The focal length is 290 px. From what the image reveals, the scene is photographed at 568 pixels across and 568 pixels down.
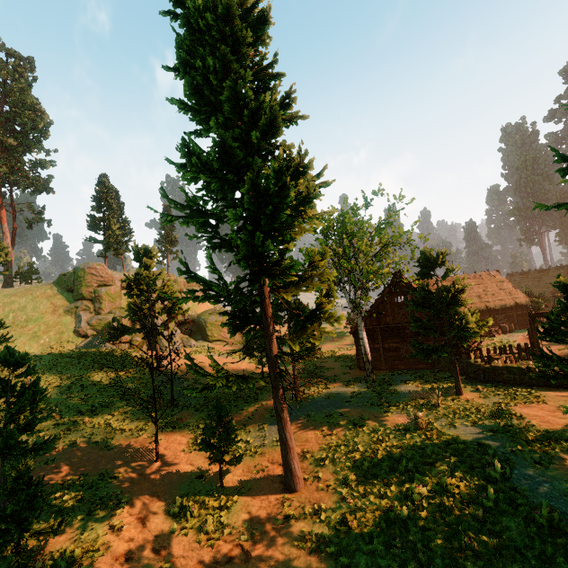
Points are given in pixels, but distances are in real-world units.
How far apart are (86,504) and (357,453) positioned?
11.5 m

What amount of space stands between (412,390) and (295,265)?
1467 cm

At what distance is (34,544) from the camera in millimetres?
9963

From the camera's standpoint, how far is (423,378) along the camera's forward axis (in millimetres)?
20626

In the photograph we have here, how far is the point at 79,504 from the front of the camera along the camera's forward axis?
458 inches

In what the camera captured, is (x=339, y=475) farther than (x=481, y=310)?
No

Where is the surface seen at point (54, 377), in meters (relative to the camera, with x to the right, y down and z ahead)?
(-17.89, 7.33, 22.43)

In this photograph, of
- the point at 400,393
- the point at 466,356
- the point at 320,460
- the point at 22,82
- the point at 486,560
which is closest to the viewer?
the point at 486,560

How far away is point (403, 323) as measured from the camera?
2374 cm

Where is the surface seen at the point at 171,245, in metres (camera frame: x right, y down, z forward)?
(-23.88, -8.06, 60.89)

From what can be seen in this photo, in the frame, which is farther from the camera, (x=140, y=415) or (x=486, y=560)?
(x=140, y=415)

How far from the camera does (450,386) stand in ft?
59.8

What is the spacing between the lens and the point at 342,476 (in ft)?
38.8

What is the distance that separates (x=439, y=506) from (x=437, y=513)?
0.35 metres

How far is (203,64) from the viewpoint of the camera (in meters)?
11.1

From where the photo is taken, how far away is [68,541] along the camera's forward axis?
33.0 ft

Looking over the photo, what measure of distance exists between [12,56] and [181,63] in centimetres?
6614

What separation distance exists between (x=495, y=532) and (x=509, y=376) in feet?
39.0

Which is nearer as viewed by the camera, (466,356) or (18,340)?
(466,356)

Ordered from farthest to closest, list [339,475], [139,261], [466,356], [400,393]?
[139,261] > [466,356] > [400,393] > [339,475]

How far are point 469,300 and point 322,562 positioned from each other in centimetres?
1314

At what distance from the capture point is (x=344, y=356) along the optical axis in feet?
106

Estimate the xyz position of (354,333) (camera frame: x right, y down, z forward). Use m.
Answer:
(6.28, 4.44, 25.57)
